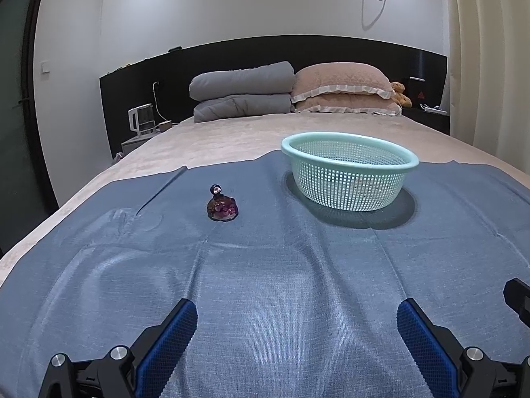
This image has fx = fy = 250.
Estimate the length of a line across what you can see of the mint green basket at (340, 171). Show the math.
Real size ~ 14.9 cm
Opposite edges: (291, 164), (403, 180)
Apparent size = sqrt((403 - 291)**2 + (180 - 164)**2) = 113 px
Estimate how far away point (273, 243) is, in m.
0.279
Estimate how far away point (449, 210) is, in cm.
34.1
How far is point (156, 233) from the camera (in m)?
0.306
